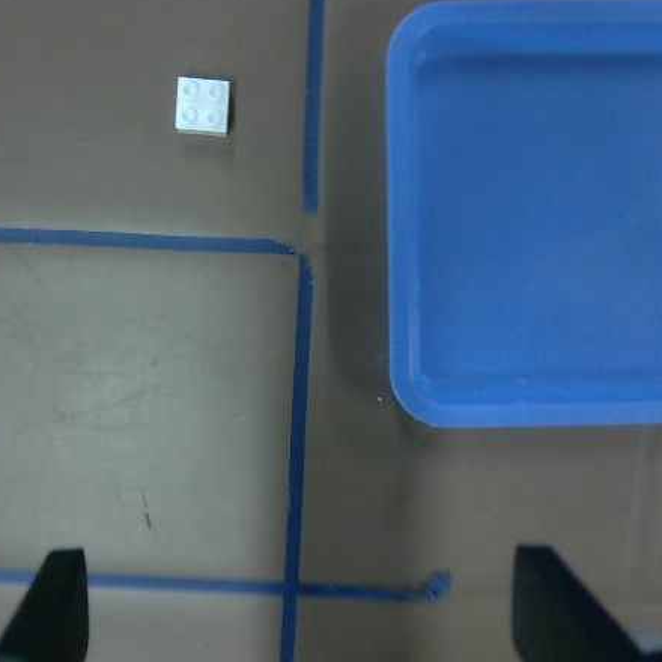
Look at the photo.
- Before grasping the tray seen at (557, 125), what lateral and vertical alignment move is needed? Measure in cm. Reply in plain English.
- I'd say 18.6 cm to the right and 14.0 cm up.
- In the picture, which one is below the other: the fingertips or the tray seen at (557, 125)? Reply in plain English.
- In the picture, the fingertips are below the tray seen at (557, 125).
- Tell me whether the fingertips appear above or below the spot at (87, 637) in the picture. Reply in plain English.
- The fingertips appear above the spot at (87, 637) in the picture.
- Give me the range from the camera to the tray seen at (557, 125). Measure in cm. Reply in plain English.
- Estimated at 45.5 cm.
